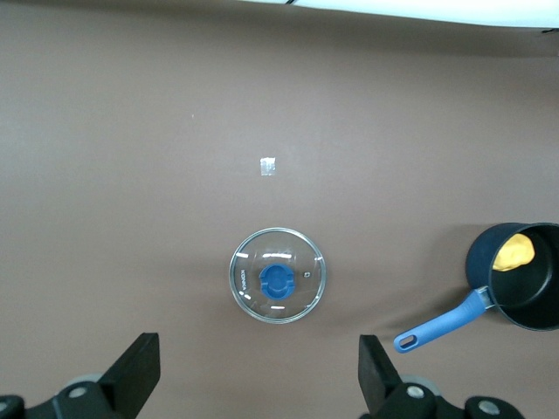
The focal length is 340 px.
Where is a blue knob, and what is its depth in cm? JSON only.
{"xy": [276, 277], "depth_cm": 57.3}
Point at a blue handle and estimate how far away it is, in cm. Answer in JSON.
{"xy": [476, 303], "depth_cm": 52.1}
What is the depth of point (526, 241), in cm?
56.0
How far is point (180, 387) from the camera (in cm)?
61.8
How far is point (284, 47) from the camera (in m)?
0.58
